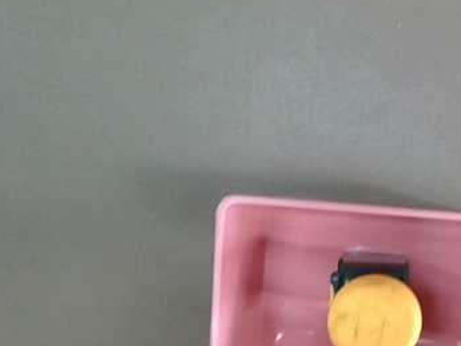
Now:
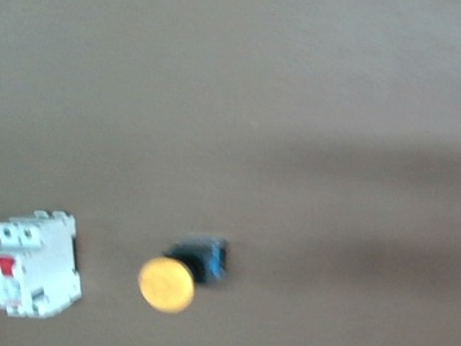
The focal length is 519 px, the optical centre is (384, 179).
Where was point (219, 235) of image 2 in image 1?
out of view
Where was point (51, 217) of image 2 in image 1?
out of view
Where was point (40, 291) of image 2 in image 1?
out of view
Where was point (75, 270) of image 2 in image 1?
out of view
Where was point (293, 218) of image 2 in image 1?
out of view
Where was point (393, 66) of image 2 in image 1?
out of view
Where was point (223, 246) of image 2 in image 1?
out of view
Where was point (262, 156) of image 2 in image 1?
out of view
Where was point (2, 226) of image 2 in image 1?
out of view
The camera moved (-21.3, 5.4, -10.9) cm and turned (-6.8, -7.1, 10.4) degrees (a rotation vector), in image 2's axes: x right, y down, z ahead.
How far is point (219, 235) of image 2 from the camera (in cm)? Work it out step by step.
In image 1: out of view, so can't triangulate
Estimated depth ≈ 44.5 cm
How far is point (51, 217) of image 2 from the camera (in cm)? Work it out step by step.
In image 1: out of view, so can't triangulate
Estimated depth ≈ 44.2 cm
